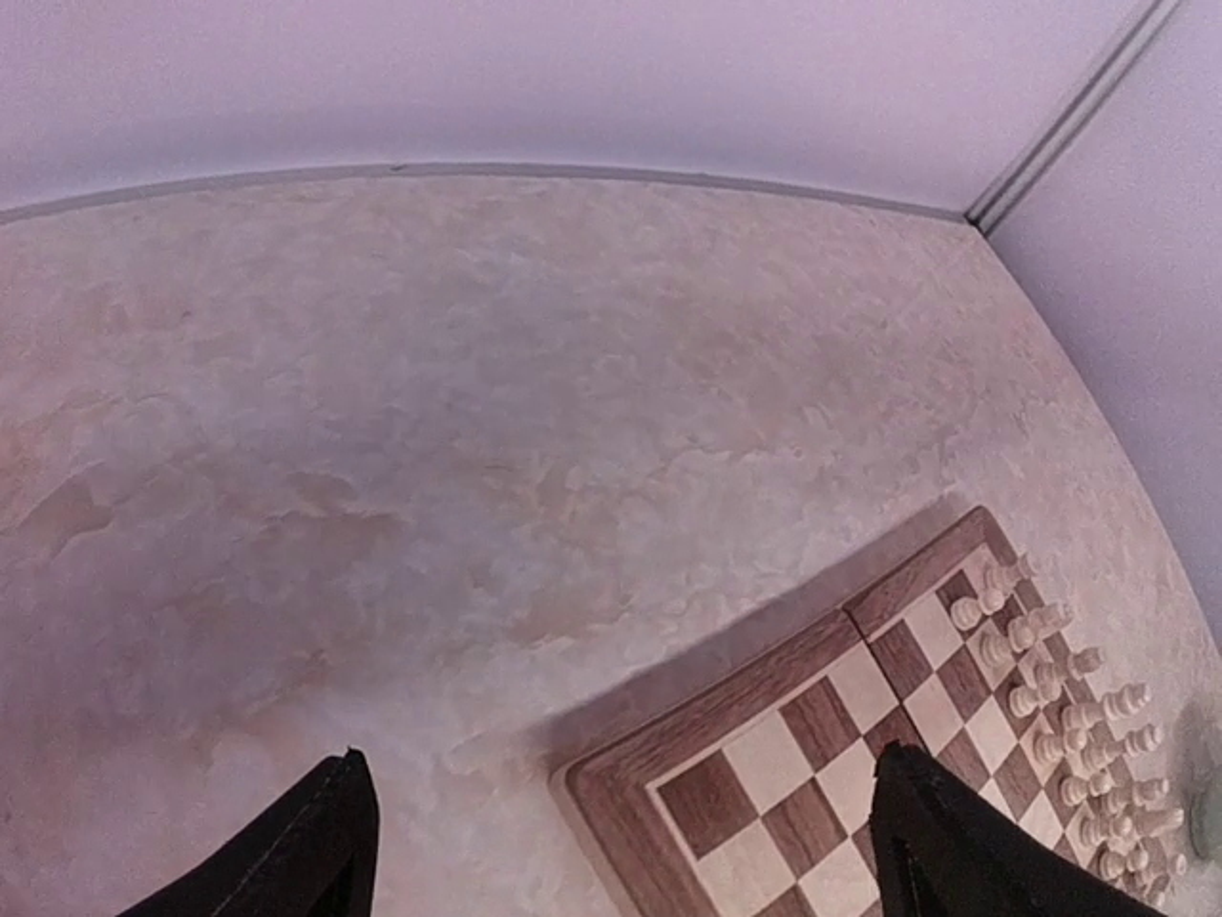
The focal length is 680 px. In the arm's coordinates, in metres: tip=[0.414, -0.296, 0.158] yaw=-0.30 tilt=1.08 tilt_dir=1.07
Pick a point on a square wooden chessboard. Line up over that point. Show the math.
Square wooden chessboard: at (728, 810)
Spot straight below the gripper: (475, 827)
Error right in the image ~ 0.086 m
Error up in the image ~ 0.006 m
Image right, in the arm's axes = (cos(yaw), sin(yaw)) = (cos(-0.30), sin(-0.30)) = (0.955, -0.296)
Image up, in the arm's axes = (-sin(yaw), cos(yaw)) = (0.296, 0.955)
Move = error right * image right + error up * image up = 0.086 * (0.955, -0.296) + 0.006 * (0.296, 0.955) = (0.084, -0.020) m
Goal = tip + move = (0.414, -0.296) + (0.084, -0.020) = (0.498, -0.316) m
Length of the move = sqrt(0.084**2 + (-0.020)**2) = 0.086 m
Lined up to begin with (within 0.02 m)? 0.086 >= 0.02, so no
